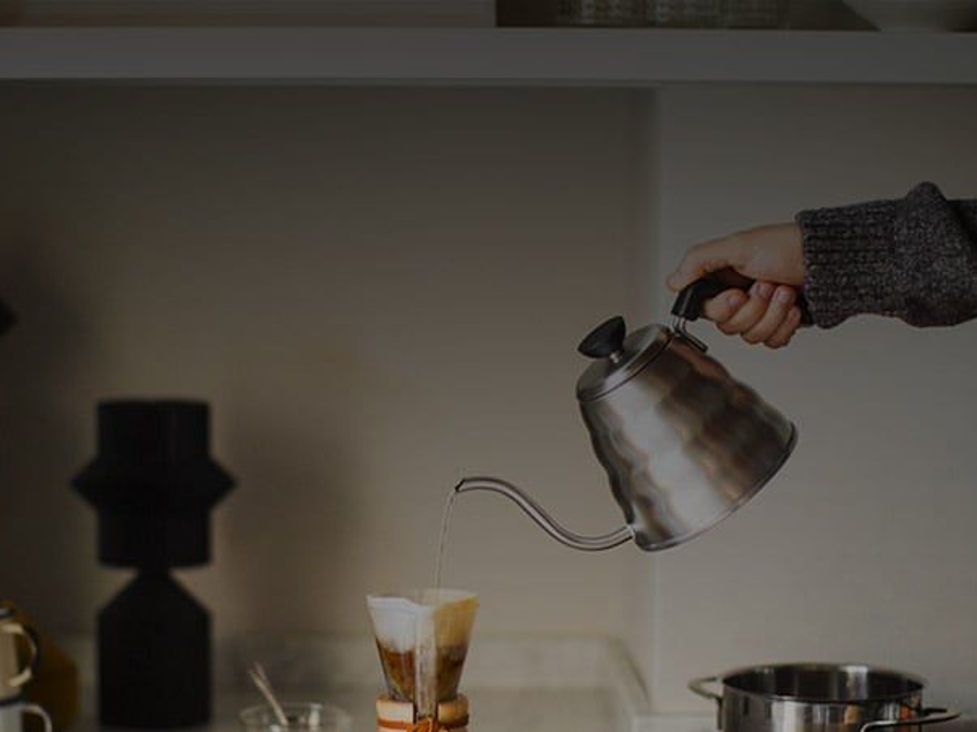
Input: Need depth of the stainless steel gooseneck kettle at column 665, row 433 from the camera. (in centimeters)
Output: 165.0 centimeters.
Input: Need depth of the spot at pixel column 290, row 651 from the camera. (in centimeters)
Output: 238.6 centimeters.
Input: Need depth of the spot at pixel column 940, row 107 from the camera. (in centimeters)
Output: 202.5 centimeters.
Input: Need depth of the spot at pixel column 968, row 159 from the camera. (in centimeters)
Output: 202.7 centimeters.
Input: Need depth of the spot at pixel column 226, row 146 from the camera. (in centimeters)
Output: 234.2 centimeters.
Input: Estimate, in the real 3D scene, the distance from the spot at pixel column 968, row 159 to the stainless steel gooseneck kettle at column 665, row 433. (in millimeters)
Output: 524 millimeters.
